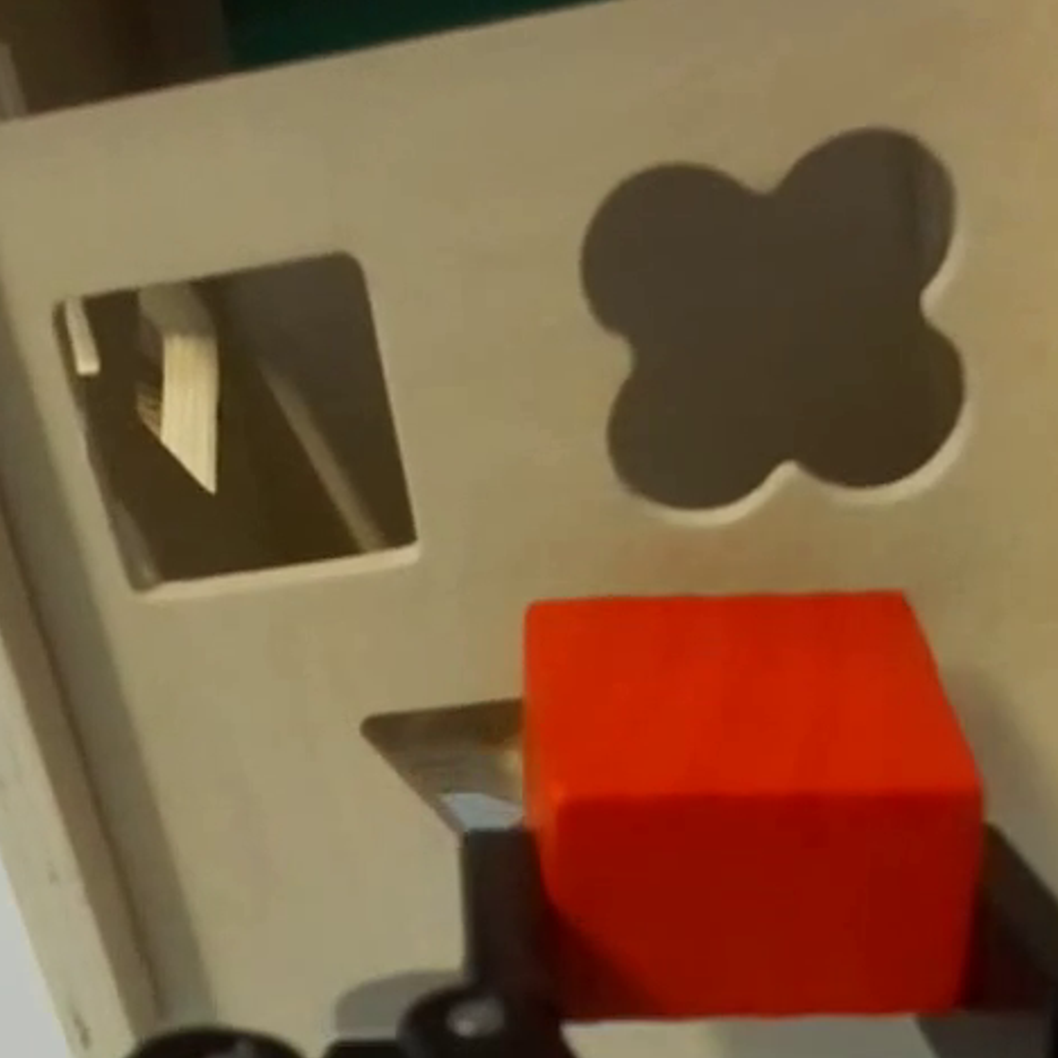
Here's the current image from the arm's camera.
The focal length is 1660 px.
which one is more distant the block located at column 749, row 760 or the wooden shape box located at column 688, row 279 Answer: The wooden shape box
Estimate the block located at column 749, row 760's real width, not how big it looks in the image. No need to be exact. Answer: 4 centimeters
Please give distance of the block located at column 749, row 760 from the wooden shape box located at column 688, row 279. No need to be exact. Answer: 6 centimeters
